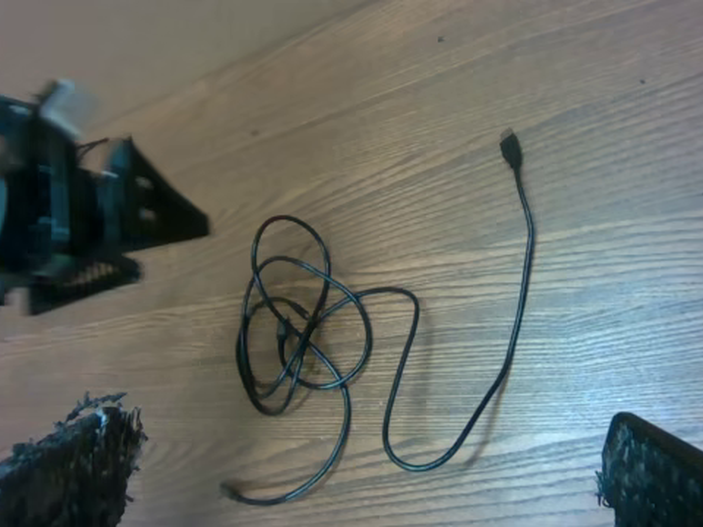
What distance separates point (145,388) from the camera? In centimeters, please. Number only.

59.3

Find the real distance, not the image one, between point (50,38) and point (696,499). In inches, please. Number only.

34.5

